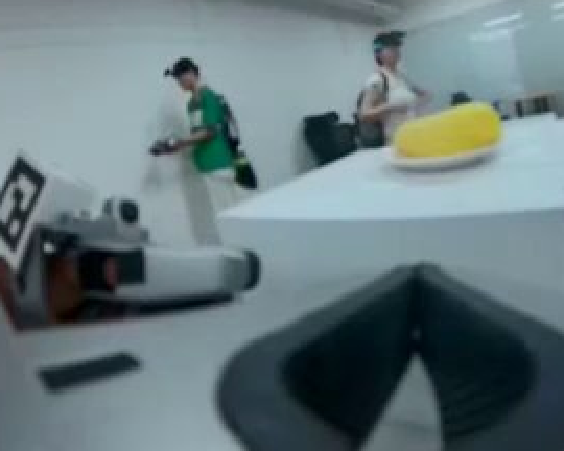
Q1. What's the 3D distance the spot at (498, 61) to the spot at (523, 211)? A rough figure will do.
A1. 18 ft

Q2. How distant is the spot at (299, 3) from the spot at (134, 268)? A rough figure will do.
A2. 16 ft

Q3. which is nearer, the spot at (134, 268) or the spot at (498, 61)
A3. the spot at (134, 268)

